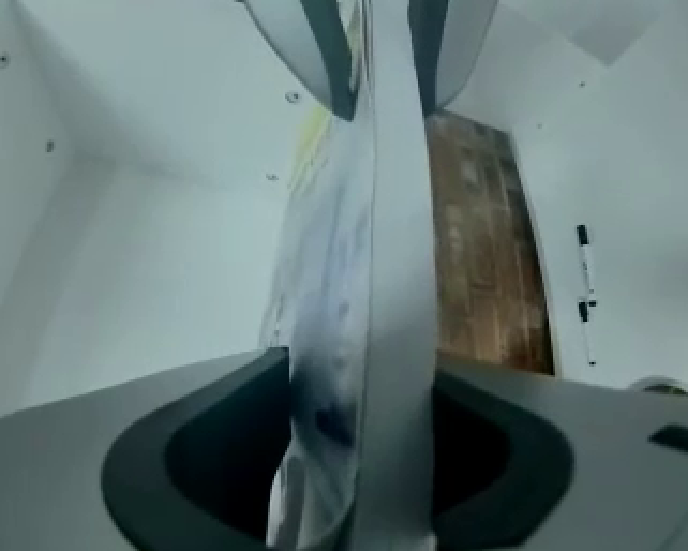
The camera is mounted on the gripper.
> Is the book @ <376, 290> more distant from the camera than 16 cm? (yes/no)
no
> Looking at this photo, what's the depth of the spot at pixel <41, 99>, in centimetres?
22.1 cm
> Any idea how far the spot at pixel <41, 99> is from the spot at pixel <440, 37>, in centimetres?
38.7 cm
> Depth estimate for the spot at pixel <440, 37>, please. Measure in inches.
2.9 in
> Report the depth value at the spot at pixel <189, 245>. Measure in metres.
0.357 m
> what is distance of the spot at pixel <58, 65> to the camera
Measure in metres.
0.196 m
